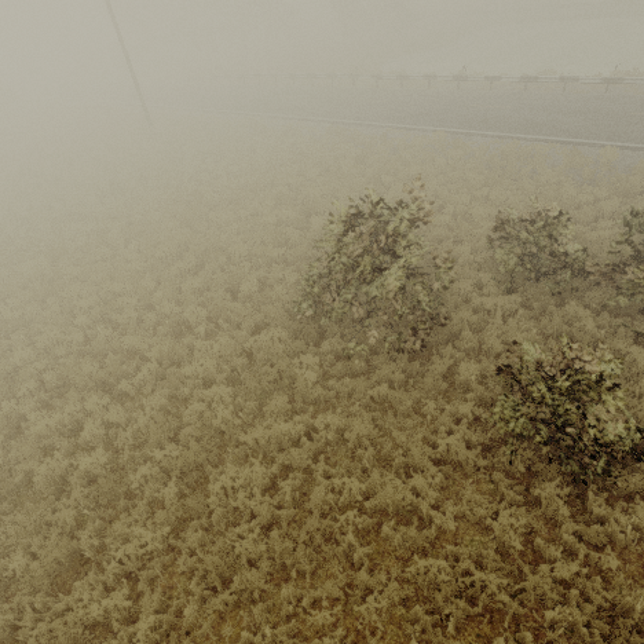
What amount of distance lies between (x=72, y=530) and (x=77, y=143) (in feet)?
91.0

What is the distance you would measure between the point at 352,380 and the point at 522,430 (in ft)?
10.8

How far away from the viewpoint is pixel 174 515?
23.2 ft

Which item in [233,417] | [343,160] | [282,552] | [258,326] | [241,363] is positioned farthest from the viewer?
[343,160]

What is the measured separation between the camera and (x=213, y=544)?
640 cm

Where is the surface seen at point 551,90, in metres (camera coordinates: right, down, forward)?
(12.53, -12.66, 24.82)

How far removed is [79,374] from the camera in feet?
32.3

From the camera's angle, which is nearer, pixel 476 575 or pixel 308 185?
pixel 476 575

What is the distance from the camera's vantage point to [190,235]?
1488 cm

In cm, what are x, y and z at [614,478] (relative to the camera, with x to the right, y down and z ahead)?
(436, 235, 666)

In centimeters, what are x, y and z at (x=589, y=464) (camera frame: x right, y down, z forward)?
(391, 210, 651)

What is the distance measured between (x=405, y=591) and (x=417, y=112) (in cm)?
2386

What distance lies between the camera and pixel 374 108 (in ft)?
85.4

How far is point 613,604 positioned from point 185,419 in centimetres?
755

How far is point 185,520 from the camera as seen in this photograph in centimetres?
741

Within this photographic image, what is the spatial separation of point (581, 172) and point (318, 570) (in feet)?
53.3

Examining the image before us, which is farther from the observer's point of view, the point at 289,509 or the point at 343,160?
the point at 343,160

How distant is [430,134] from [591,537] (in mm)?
19646

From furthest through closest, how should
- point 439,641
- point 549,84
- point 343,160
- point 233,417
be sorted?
point 549,84, point 343,160, point 233,417, point 439,641

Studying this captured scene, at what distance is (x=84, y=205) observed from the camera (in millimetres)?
18726

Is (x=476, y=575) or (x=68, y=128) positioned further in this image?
(x=68, y=128)

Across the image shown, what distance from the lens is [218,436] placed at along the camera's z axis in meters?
8.59
